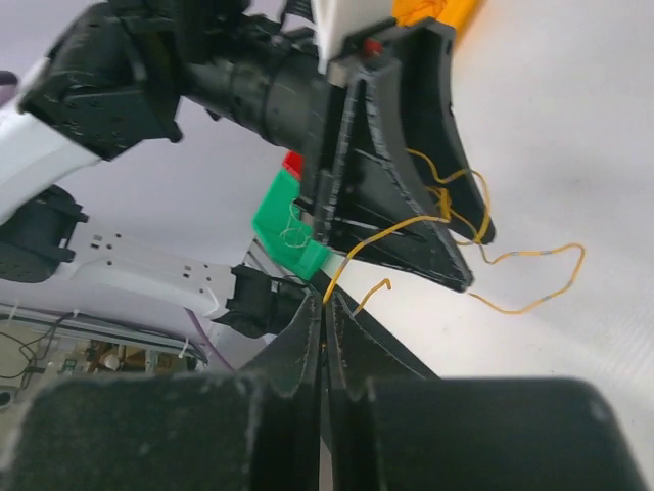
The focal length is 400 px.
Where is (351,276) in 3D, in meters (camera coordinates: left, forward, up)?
(-0.033, 0.574, -0.037)

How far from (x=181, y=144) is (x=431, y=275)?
2.238ft

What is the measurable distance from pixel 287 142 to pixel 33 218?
1.046 feet

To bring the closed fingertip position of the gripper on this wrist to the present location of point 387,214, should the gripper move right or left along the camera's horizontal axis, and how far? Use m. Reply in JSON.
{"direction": "right", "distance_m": 0.031}

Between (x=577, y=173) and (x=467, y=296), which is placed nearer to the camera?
(x=577, y=173)

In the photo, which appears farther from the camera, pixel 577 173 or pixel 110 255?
pixel 110 255

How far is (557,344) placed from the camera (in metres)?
0.328

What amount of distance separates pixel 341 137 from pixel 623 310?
267mm

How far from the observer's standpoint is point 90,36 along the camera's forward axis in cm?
20.5

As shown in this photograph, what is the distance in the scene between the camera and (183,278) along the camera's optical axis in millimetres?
484

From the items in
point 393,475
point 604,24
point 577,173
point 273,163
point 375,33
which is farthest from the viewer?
point 273,163

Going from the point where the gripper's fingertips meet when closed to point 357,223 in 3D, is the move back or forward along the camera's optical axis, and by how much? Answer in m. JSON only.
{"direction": "forward", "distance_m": 0.062}

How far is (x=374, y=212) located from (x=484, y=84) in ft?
1.253

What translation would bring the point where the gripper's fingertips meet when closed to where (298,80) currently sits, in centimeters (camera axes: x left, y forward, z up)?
(1.3, 4.2, 10.0)

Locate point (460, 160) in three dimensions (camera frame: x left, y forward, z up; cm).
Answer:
(-7.3, 21.8, 5.0)

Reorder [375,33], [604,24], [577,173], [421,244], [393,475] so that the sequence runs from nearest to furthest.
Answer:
[393,475] → [375,33] → [421,244] → [577,173] → [604,24]

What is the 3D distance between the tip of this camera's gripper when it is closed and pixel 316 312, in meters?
0.031

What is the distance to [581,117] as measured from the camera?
376mm

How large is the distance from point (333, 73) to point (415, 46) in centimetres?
6.3

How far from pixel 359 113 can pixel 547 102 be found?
339 millimetres

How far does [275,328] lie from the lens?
57.6cm

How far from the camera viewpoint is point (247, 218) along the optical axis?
0.875 metres

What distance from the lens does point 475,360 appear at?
380 mm

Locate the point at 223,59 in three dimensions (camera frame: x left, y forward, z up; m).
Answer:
(0.055, 0.208, 0.100)

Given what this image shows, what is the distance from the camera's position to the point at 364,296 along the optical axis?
53.8 centimetres

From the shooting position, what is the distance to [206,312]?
19.98 inches
